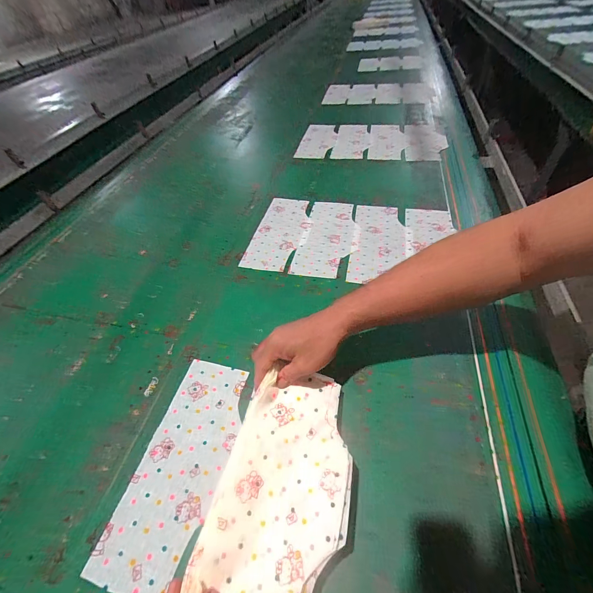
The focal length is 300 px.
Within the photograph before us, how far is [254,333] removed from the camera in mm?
538

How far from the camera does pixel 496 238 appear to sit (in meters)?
0.338

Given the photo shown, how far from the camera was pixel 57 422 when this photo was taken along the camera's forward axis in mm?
461

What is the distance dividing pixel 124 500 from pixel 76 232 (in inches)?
28.50

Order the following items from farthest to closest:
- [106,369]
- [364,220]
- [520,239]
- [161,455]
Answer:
1. [364,220]
2. [106,369]
3. [161,455]
4. [520,239]

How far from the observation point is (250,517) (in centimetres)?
33.4

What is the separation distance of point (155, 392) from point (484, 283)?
499 millimetres

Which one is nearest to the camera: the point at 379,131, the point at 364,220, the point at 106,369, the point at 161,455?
the point at 161,455

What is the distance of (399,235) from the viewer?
2.267ft

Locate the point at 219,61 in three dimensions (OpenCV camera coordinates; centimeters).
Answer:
(-58.9, -179.3, 227.4)

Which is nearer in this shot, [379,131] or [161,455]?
[161,455]

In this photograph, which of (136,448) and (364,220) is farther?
(364,220)

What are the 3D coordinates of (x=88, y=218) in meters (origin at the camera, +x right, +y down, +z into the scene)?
(-0.598, -0.223, 0.857)

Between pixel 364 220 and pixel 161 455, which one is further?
pixel 364 220

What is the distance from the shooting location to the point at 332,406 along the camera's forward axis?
16.09 inches

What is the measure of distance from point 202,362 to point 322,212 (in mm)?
484

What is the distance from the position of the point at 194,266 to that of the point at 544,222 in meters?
0.604

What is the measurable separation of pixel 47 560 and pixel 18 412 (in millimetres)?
236

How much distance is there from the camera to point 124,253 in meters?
0.741

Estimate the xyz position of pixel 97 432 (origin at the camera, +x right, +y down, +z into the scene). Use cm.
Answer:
(-29.8, 20.4, 44.7)

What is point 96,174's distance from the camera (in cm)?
107.6

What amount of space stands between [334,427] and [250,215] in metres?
0.594

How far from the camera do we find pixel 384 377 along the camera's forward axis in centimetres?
46.4
